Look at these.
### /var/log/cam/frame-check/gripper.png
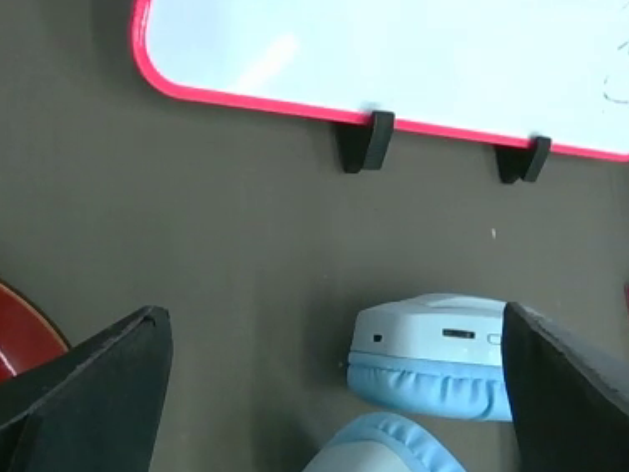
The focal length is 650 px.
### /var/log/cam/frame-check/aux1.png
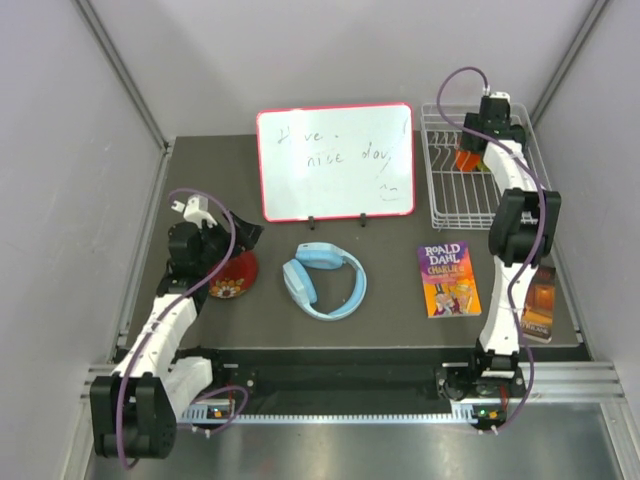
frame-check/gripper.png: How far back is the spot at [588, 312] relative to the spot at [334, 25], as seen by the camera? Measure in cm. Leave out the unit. 17.4
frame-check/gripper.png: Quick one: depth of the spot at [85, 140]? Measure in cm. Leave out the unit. 27.4
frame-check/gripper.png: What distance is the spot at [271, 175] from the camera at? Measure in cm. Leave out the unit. 32.6
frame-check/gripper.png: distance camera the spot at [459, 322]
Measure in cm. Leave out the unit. 27.3
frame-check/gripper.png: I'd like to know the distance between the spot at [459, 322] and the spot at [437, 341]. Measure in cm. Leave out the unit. 1.3
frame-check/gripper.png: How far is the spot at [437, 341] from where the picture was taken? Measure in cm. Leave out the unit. 26.8
